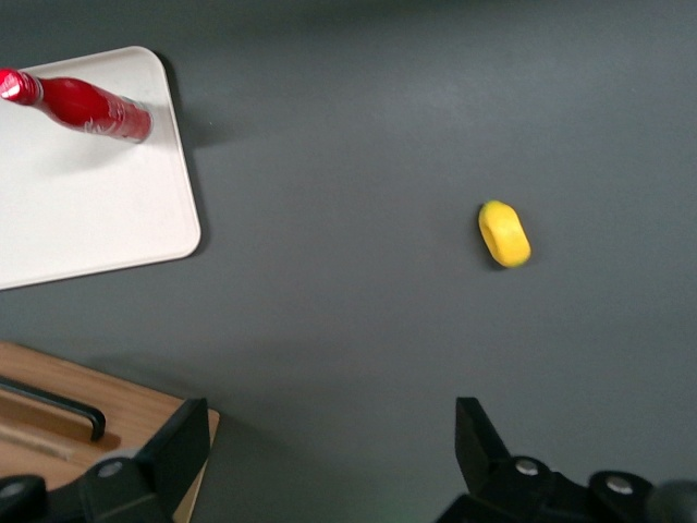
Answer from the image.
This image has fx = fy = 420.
> Which of point column 427, row 471 and point column 380, row 74 is at the front, depth-wise?
point column 380, row 74
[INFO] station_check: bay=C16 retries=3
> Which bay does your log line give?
The log line gives bay C16.
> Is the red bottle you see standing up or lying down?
The red bottle is lying on its side.
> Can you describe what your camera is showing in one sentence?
A grey surface holds a white tray with a red bottle on it, a small yellow object, and part of a wooden item with a black handle, with black gripper fingers at the bottom edge.
> What depth does the camera see point column 539, row 420 at (cm)? Digits only.
59.2
> Work out how far the tray near column 88, row 208 is from the camera's viewpoint. Answer in cm. Digits only.
55.8
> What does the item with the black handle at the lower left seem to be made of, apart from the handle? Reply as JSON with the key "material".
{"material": "wood"}
